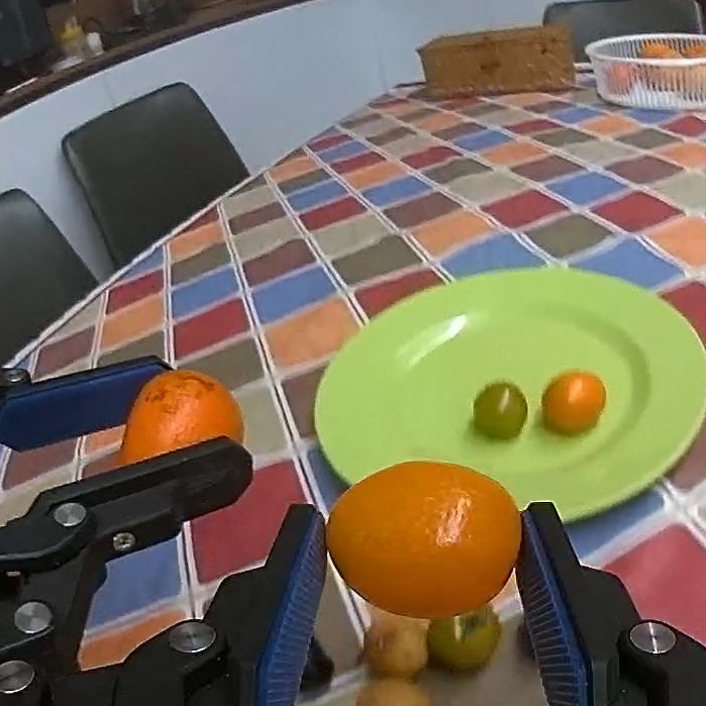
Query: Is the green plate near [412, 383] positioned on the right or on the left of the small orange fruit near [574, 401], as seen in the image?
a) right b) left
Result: b
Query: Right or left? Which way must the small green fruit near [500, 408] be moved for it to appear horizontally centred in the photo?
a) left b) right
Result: a
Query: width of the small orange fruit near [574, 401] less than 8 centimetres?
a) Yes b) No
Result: a
